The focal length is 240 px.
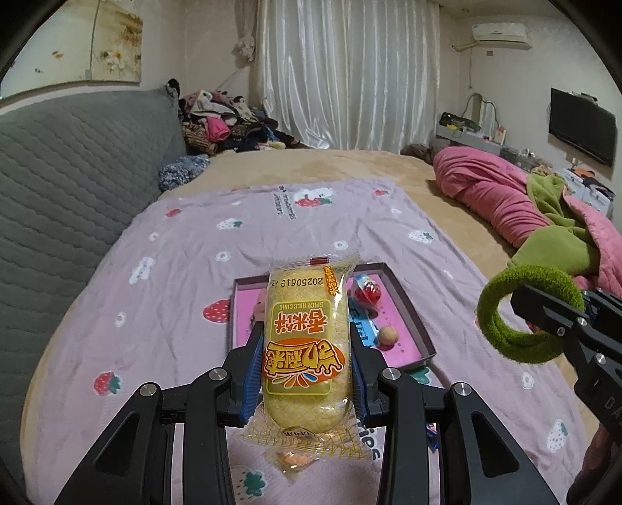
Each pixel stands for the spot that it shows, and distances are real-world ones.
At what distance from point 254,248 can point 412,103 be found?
2.910m

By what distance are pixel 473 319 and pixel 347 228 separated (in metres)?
0.383

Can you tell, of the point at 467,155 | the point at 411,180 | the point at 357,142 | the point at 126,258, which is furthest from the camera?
the point at 357,142

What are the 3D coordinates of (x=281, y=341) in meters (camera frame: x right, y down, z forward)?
(-0.011, 0.032, 0.098)

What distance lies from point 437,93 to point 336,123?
4.999 feet

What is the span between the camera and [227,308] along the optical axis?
0.422 metres

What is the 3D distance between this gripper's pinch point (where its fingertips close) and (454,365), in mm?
326

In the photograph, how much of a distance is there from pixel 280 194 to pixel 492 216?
768 millimetres

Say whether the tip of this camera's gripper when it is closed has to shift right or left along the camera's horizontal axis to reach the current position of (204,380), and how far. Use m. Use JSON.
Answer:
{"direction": "left", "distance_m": 0.036}

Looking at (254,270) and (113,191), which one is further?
(113,191)

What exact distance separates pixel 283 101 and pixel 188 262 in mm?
2194

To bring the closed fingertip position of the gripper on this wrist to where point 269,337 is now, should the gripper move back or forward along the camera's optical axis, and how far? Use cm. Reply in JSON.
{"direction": "back", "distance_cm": 3.0}

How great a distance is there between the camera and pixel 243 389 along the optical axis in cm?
7.3

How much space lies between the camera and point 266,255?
1.733 ft

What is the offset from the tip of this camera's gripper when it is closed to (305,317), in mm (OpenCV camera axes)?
(-1, -12, -28)

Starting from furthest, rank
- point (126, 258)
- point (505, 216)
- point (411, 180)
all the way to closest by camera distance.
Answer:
1. point (411, 180)
2. point (505, 216)
3. point (126, 258)

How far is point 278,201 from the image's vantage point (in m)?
0.751

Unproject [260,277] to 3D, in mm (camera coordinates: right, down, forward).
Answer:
(-89, 21, 450)

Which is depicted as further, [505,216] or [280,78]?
[280,78]

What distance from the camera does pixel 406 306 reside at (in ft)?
1.333

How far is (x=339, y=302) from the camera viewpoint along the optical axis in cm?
10.7

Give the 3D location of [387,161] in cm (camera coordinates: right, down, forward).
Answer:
(48.2, -63.6, 129.5)

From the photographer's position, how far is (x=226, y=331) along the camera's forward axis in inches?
15.06

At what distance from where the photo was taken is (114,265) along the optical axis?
48.3 cm

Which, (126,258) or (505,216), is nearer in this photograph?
(126,258)

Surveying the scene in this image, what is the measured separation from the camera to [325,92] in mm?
1976

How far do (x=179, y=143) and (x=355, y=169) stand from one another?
3.707ft
